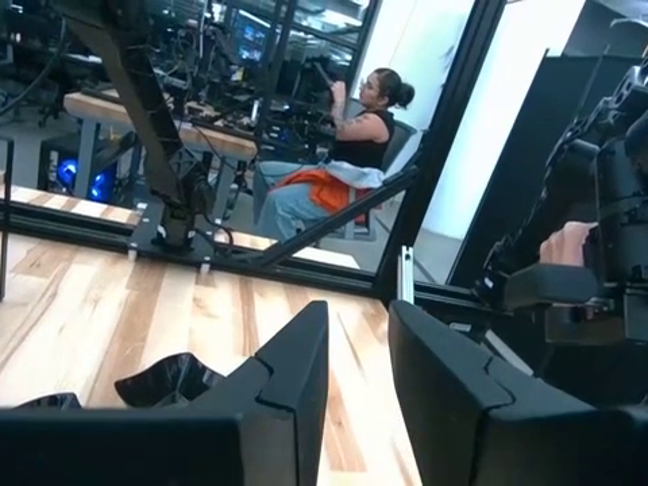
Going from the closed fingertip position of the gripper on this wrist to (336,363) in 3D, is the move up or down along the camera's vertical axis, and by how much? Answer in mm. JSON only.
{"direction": "down", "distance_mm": 134}

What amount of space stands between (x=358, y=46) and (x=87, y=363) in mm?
3992

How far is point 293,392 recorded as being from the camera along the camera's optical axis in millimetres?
63

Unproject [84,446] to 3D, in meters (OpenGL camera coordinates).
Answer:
(-0.020, -0.017, -0.035)

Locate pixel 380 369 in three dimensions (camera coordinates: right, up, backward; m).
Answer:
(0.073, -0.166, -0.573)

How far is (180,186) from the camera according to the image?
2.061 feet

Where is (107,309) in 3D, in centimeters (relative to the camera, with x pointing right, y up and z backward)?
(-26.0, -8.0, -52.0)

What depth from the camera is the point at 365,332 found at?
656 millimetres

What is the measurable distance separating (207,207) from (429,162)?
35.7cm

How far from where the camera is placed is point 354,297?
0.763 meters

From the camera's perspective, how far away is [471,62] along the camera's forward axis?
64.9 centimetres

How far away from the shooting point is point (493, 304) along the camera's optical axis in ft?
2.778

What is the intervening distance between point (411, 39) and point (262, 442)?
4.506 meters

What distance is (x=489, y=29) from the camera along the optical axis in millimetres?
636

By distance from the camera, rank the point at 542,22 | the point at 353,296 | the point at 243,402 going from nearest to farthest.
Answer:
the point at 243,402, the point at 353,296, the point at 542,22

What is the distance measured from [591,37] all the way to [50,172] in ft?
12.674

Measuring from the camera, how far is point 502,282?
2.729 ft

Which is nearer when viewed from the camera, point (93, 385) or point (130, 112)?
point (93, 385)

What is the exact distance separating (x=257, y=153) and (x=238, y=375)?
209.1 centimetres

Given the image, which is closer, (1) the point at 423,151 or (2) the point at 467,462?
(2) the point at 467,462

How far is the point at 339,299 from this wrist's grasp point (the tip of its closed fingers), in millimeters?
633

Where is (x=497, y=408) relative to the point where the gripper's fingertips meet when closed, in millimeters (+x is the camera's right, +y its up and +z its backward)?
(14, -2, 51)

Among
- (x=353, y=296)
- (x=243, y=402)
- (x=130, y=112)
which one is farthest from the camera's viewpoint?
(x=353, y=296)

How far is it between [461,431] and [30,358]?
1.528 ft

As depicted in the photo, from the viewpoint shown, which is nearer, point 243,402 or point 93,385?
point 243,402

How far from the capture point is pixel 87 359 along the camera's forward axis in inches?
17.06

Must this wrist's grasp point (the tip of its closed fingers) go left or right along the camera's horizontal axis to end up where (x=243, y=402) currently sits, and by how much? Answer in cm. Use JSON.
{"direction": "left", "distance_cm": 2.0}
